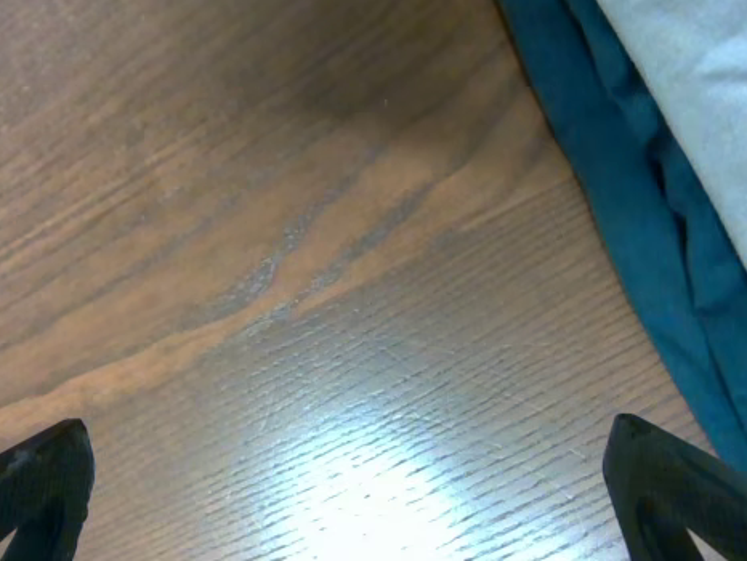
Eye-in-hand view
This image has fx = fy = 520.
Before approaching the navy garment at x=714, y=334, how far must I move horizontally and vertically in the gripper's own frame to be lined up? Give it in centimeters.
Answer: 13.7 centimetres right, 3.0 centimetres down
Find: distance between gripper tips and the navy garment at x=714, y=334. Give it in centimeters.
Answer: 16.9 centimetres
